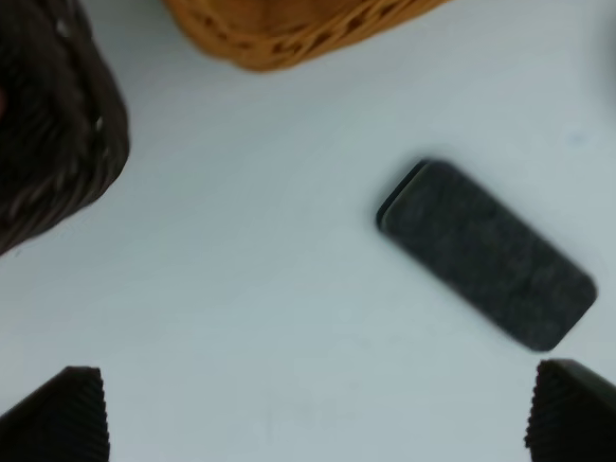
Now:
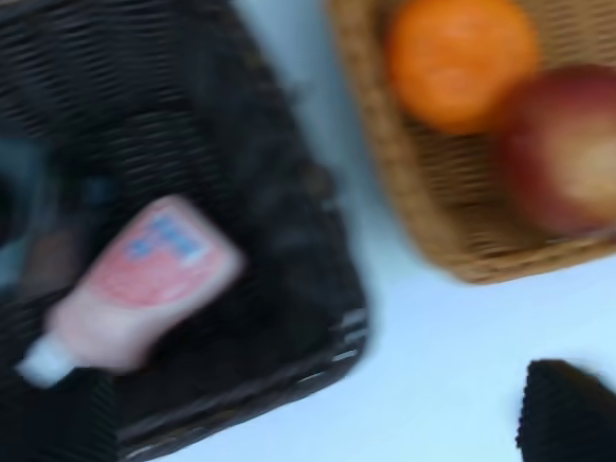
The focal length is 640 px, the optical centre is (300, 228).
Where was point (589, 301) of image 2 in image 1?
[435, 97]
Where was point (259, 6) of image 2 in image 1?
out of view
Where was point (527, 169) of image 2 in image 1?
out of view
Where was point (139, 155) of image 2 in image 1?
out of view
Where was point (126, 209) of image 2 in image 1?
out of view
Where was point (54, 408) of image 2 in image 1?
on the gripper
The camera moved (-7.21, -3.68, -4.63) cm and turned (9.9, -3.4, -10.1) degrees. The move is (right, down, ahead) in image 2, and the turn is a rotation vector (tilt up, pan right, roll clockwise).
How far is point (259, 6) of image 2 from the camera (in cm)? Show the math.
Same point in image 1: out of view, so can't triangulate
Estimated depth ≈ 36.0 cm
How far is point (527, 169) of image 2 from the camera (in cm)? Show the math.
Same point in image 1: out of view, so can't triangulate
Estimated depth ≈ 29.3 cm
